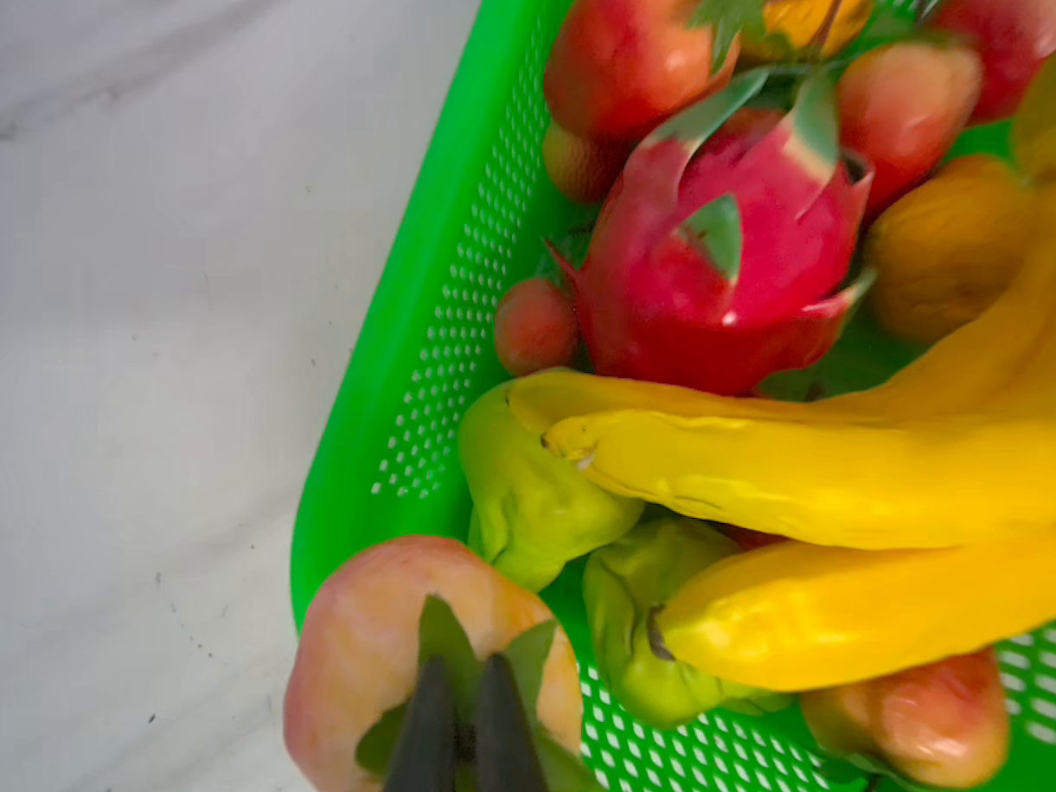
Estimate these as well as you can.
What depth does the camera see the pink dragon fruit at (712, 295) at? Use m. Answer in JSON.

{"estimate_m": 0.180}

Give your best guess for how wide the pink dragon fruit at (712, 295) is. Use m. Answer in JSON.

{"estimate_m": 0.112}

